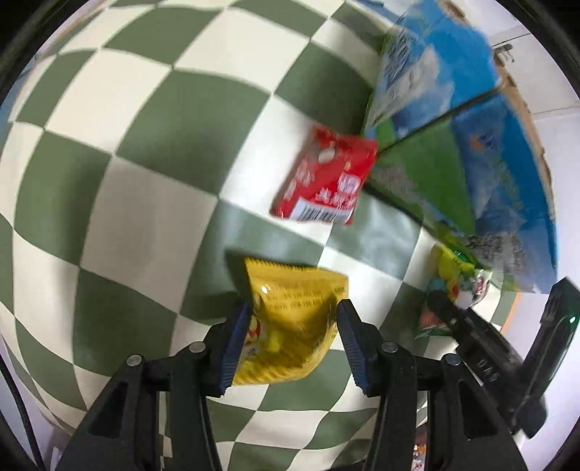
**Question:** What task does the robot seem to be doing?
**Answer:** Picking up or placing small packets

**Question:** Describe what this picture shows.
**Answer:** A black two-fingered gripper is positioned at a shiny yellow packet on a green and white checkered surface, with a red packet, another colorful packet and a blue and green box nearby.

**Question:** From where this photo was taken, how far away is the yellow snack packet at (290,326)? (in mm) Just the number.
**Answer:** 118

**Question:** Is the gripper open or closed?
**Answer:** The gripper is open, with its two fingers spread apart.

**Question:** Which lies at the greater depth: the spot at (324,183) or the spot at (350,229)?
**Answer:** spot at (350,229)

